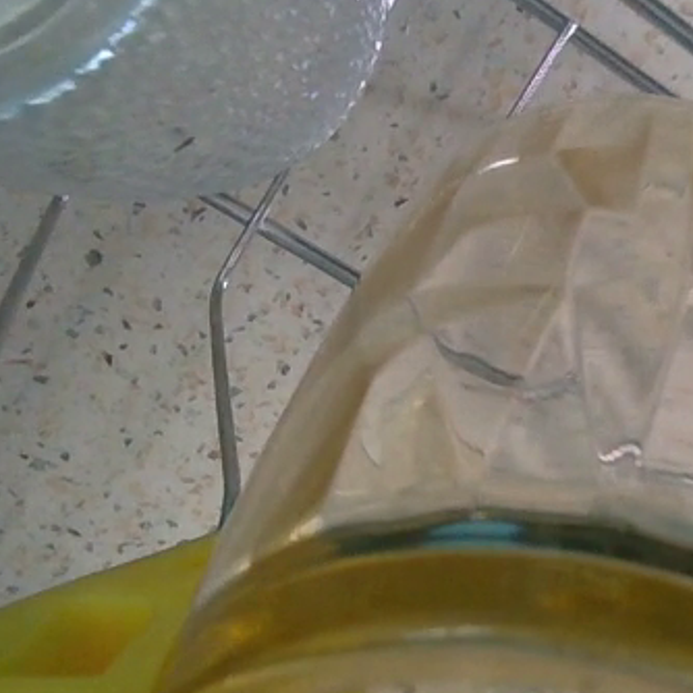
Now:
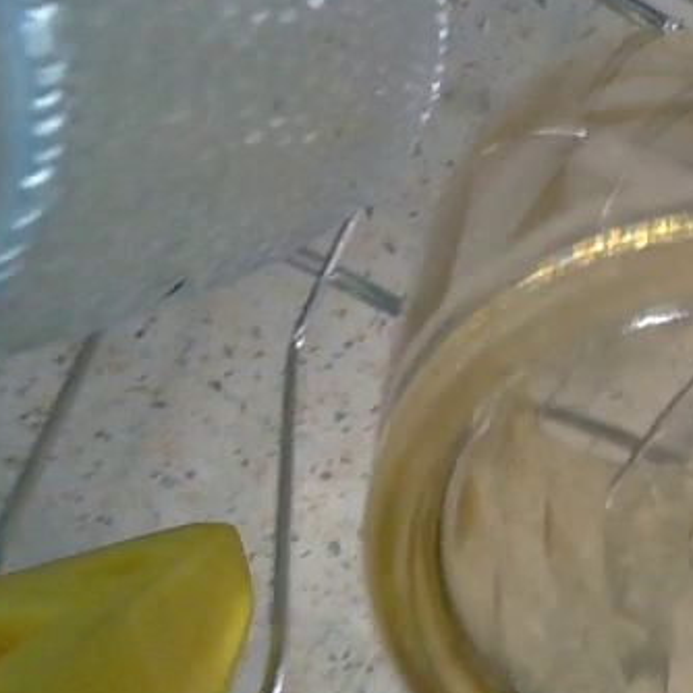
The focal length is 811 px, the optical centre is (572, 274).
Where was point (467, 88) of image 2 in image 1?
[386, 83]
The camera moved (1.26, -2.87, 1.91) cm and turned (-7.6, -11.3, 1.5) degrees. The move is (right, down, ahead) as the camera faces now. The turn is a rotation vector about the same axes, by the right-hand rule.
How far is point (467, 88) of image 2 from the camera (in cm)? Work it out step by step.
Same point in image 1: (386, 83)
Lens distortion: small
With the camera's turn undone = (386, 83) rotated by (7.6, 11.3, -1.5) degrees = (539, -25)
Shift in y = -25 - 88 = -113 px
Pixels from centre = -25 - 274 = -299 px
Depth = (focal length * move down - pixels from centre * move ahead) / shift = (811 * (-2.87) - (-299) * 1.91) / (-113) = (-2327.57 - (-571.09)) / (-113) = -1756.48 / (-113) = 15.5 cm
